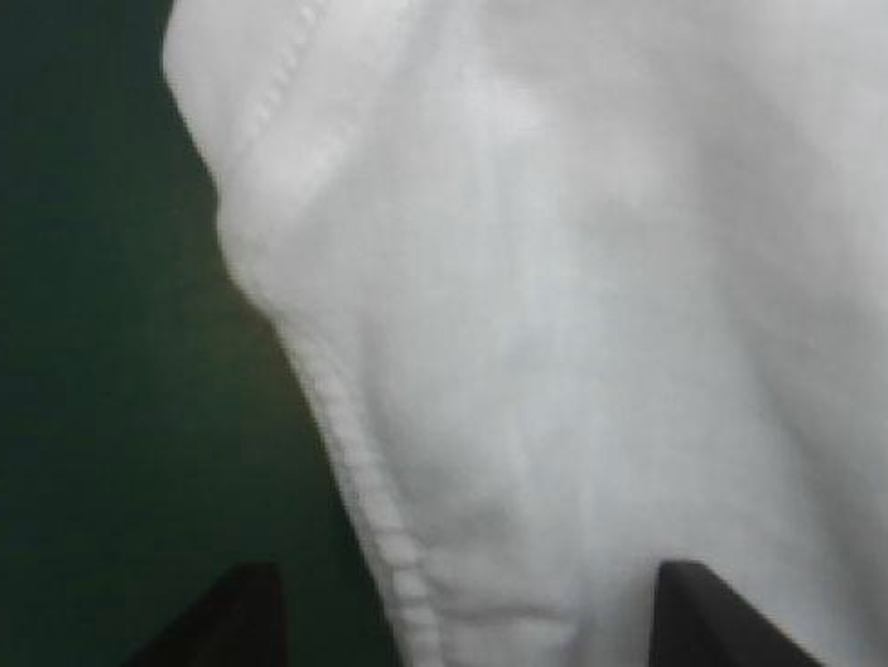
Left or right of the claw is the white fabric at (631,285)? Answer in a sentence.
With respect to the fingers, the white fabric at (631,285) is located on the right.
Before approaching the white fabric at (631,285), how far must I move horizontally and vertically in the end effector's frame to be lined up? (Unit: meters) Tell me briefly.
You'd move 0.019 meters right and 0.045 meters up.
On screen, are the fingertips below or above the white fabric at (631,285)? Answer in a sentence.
In the camera image, the fingertips are below the white fabric at (631,285).
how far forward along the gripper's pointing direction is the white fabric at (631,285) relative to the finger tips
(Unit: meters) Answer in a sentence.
Along the tool axis, the white fabric at (631,285) sits beyond the tool tip by 0.007 meters.
